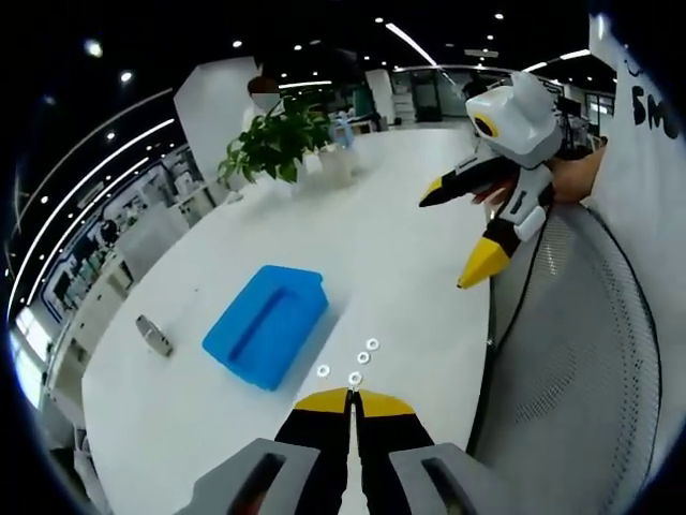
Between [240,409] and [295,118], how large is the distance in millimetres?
718

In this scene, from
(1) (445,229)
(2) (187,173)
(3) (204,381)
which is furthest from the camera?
(2) (187,173)

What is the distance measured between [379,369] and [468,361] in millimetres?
103

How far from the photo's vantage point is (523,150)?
0.124m

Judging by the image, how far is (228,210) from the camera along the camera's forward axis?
827 mm

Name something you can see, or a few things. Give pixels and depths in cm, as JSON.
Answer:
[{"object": "washers", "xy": [363, 357], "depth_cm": 26.0}]

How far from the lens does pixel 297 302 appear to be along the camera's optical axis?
0.348 meters

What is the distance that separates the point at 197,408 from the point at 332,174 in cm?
66.2

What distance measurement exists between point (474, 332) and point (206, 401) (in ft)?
1.257

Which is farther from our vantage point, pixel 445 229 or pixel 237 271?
pixel 237 271

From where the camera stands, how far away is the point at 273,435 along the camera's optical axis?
205 mm

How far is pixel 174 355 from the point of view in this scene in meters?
0.318

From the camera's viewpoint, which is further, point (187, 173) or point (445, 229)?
point (187, 173)

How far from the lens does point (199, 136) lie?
2.104 m

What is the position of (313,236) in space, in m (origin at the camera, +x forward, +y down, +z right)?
(0.483, -0.090, -0.093)

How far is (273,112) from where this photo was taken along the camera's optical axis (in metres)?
0.538

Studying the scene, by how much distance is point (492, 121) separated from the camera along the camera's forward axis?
12.6cm

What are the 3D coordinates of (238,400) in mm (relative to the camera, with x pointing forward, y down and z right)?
(242, 164, -158)
